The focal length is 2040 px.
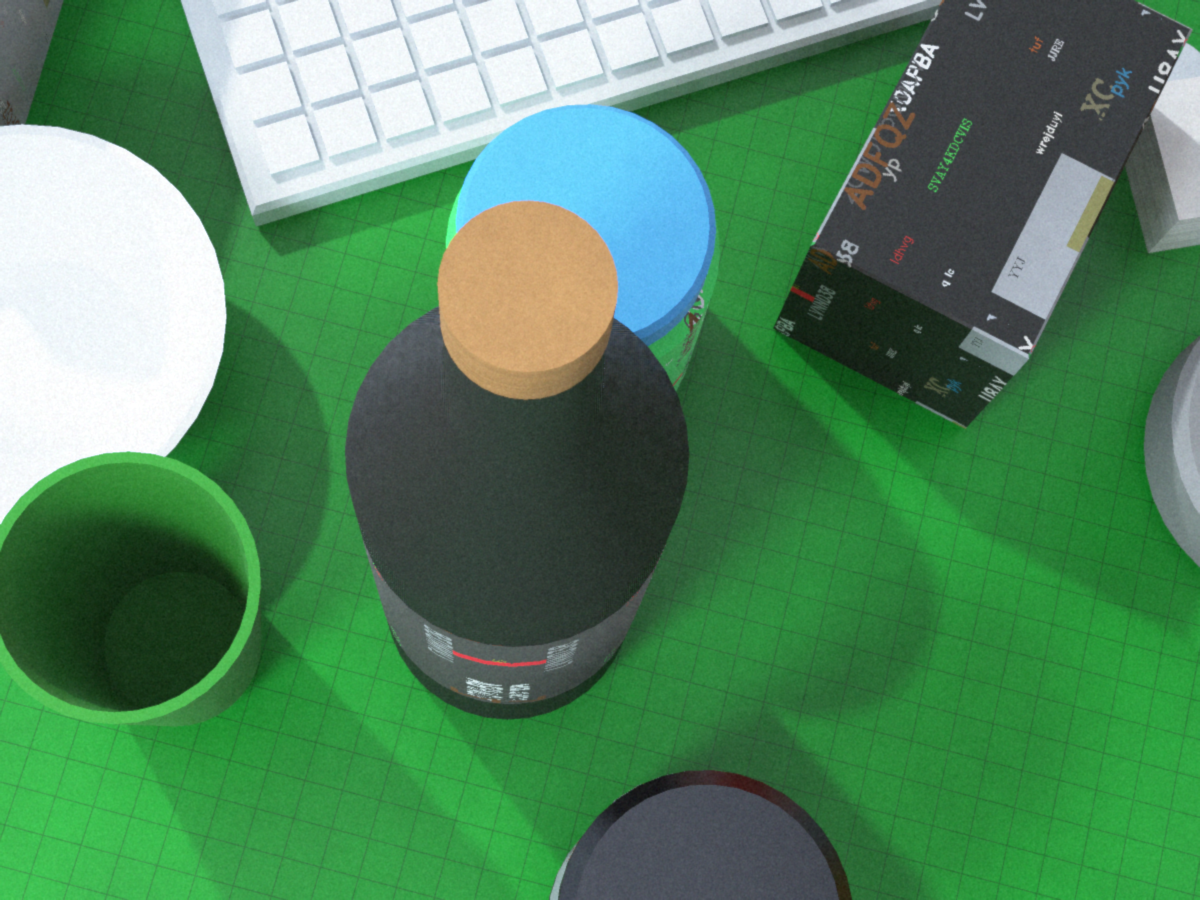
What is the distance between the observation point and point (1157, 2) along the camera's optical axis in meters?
0.69

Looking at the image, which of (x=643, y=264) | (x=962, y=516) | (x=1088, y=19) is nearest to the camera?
(x=643, y=264)

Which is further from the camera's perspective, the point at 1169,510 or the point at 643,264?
the point at 1169,510

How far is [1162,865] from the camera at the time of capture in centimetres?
62.2

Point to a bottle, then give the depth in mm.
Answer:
(516, 468), 398 mm

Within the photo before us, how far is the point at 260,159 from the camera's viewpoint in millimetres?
647

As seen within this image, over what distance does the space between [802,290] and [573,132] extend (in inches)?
3.75

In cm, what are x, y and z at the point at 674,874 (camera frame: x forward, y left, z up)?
(50.5, -1.8, -10.5)

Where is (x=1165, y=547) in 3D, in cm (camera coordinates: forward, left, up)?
(64.6, -17.9, -3.1)

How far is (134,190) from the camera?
2.045 ft

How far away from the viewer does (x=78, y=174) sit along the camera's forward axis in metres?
0.63

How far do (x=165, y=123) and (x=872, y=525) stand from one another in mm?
262

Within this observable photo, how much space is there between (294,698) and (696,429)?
0.15 m

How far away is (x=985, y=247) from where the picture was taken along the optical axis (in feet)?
1.91

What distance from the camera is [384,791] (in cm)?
61.5

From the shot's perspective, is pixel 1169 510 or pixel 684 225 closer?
pixel 684 225

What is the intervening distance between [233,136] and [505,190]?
0.437 feet

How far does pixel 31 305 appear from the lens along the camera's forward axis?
0.64 metres
